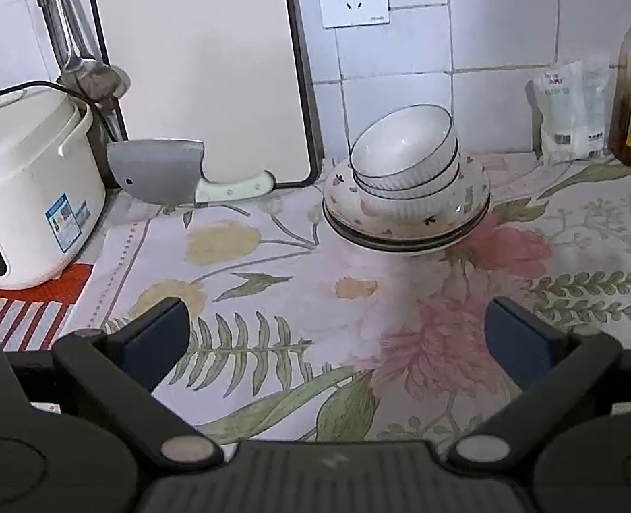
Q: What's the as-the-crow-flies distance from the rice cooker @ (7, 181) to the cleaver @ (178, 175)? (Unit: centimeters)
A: Approx. 25.7 centimeters.
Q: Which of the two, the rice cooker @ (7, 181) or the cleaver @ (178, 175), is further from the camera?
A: The cleaver.
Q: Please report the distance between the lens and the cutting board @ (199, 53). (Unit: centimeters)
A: Approx. 61.0 centimeters.
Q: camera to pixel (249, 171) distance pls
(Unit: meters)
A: Approx. 0.699 meters.
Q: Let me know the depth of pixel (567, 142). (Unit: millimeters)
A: Approx. 624 millimeters.
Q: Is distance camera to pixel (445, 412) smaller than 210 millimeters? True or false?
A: False.
